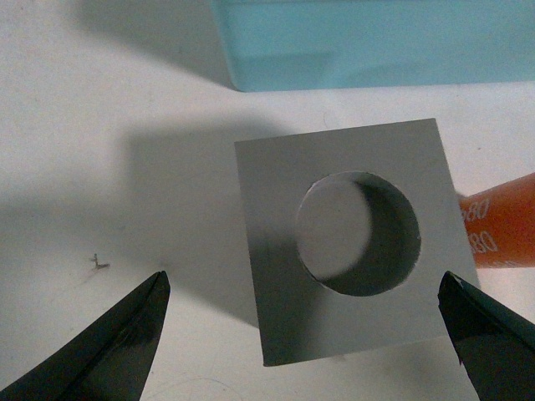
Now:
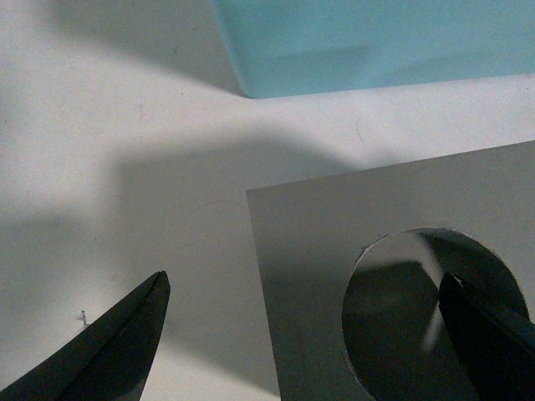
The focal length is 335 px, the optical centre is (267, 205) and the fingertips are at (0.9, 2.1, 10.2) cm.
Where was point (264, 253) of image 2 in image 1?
[245, 182]
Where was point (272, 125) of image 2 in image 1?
[257, 113]
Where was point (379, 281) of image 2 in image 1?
[325, 212]
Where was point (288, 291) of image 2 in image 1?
[261, 206]
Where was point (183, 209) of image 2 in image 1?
[183, 176]
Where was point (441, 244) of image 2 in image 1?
[369, 190]
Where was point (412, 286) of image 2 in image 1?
[349, 217]
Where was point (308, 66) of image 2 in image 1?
[286, 66]
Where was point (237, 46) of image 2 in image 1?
[231, 47]
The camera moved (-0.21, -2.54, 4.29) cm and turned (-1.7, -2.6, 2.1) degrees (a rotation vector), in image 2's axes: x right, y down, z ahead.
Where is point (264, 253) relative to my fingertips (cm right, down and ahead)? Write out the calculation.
Same point in image 1: (245, 182)
Lens distortion: small
Corrected for the turn = (245, 182) rotated by (1.7, 2.6, -2.1) degrees = (259, 173)
Parallax in y = 173 - 253 = -80 px
Pixels from centre = 173 - 205 = -32 px
Depth = (focal length * move down - pixels from centre * move ahead) / parallax = (335 * (-2.54) - (-32) * 4.29) / (-80) = (-850.9 - (-137.28)) / (-80) = -713.62 / (-80) = 8.9 cm
Right of the camera = (x - centre x) * depth / focal length = (264 - 267) * 8.9 / 335 = -0.1 cm
Down from the camera = (y - centre y) * depth / focal length = (253 - 205) * 8.9 / 335 = 1.3 cm
Offset = (right, down, depth) - fingertips = (-0.1, 1.3, 8.9) - (0.9, 2.1, 10.2) = (-1.0, -0.8, -1.3) cm
If I closed now, would that point be between the fingertips? maybe
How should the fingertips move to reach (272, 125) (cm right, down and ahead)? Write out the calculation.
Same point in image 1: (257, 113)
Lens distortion: small
Corrected for the turn = (257, 113) rotated by (1.7, 2.6, -2.1) degrees = (269, 102)
Parallax in y = 102 - 125 = -23 px
Pixels from centre = 102 - 205 = -103 px
Depth = (focal length * move down - pixels from centre * move ahead) / parallax = (335 * (-2.54) - (-103) * 4.29) / (-23) = (-850.9 - (-441.87)) / (-23) = -409.03 / (-23) = 17.8 cm
Right of the camera = (x - centre x) * depth / focal length = (272 - 267) * 17.8 / 335 = 0.3 cm
Down from the camera = (y - centre y) * depth / focal length = (125 - 205) * 17.8 / 335 = -4.3 cm
Offset = (right, down, depth) - fingertips = (0.3, -4.3, 17.8) - (0.9, 2.1, 10.2) = (-0.6, -6.4, 7.6) cm
If I closed now, would that point be between the fingertips? no
